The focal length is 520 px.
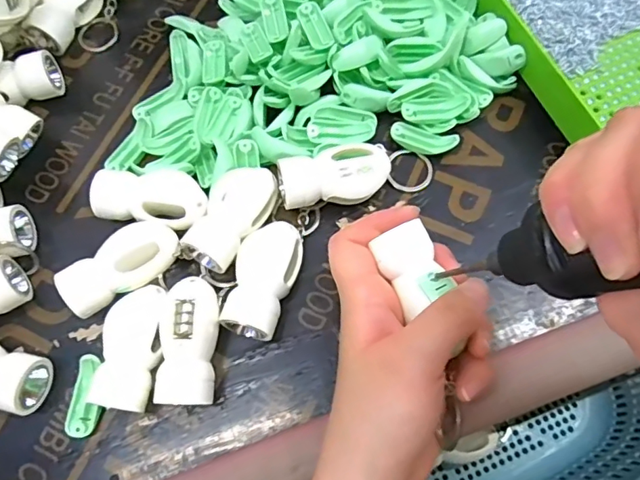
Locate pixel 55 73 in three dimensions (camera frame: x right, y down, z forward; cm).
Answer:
(-18.5, -11.6, 35.9)

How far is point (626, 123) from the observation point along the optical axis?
0.138 metres

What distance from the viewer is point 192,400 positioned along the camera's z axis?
0.858ft

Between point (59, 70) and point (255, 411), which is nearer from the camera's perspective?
point (255, 411)

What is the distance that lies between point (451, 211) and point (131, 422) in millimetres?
219

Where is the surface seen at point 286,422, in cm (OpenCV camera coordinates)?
(-1.8, 9.7, 27.7)

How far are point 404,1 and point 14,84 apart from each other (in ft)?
0.859

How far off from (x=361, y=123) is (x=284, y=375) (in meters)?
0.161

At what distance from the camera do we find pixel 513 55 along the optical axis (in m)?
0.322

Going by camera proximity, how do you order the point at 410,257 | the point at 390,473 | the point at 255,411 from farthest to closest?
the point at 255,411 > the point at 410,257 > the point at 390,473

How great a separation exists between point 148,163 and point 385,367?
0.680ft

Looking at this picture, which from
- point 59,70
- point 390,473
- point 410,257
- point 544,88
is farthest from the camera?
point 59,70

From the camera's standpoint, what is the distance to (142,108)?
1.131 feet

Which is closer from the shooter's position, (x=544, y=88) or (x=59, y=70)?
(x=544, y=88)

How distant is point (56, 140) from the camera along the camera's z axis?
0.346 meters

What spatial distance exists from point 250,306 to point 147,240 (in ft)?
0.231

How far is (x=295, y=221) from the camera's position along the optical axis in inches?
12.48

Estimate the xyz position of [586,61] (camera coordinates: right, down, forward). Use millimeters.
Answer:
(170, -114, 330)

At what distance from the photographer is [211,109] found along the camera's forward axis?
334 mm

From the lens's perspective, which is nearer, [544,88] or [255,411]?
[255,411]

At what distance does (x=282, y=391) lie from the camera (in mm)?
284

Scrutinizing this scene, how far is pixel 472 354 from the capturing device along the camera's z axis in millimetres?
243
